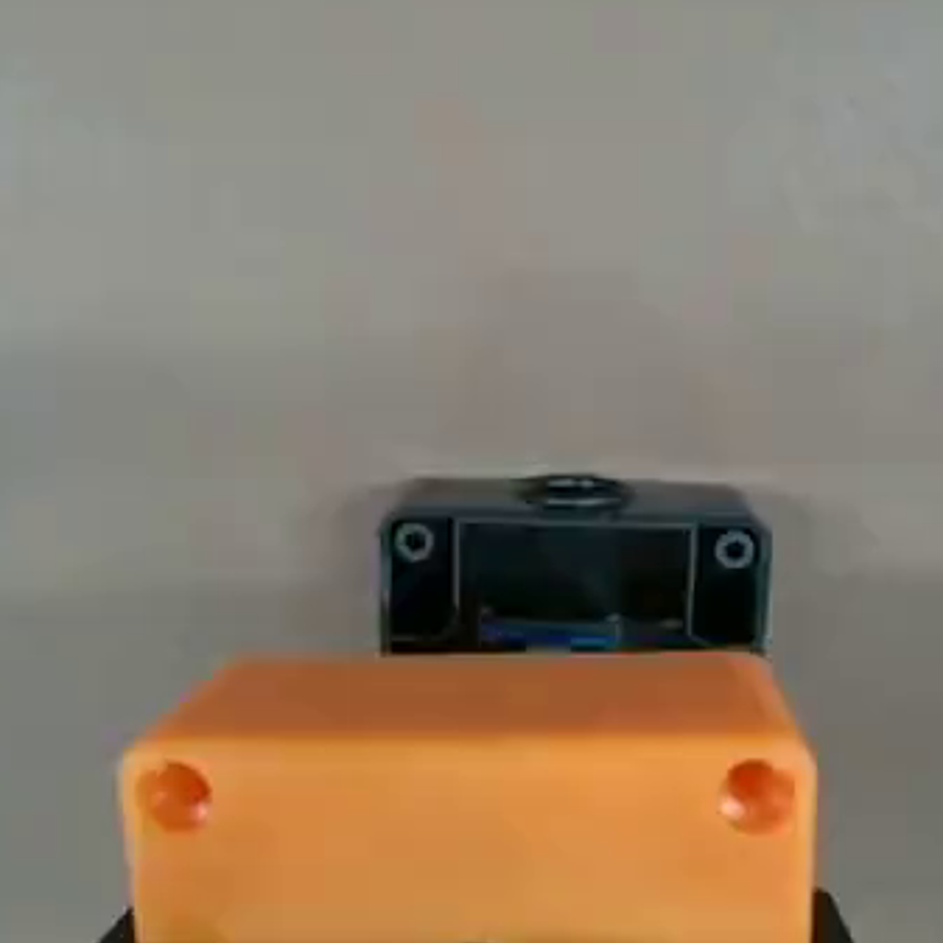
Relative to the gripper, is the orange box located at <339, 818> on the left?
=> Yes.
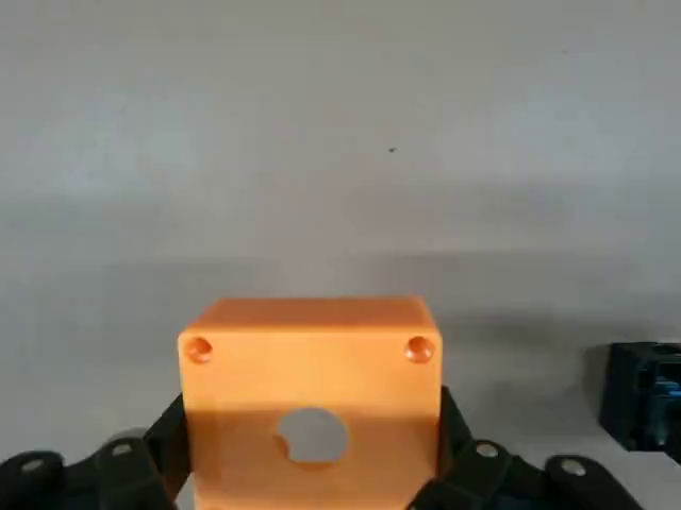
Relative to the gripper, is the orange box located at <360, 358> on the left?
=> No.
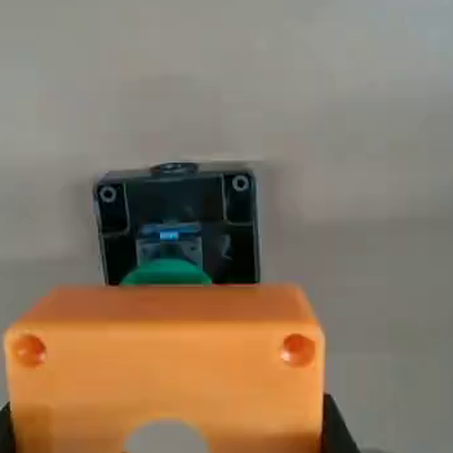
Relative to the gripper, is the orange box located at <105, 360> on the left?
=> Yes.
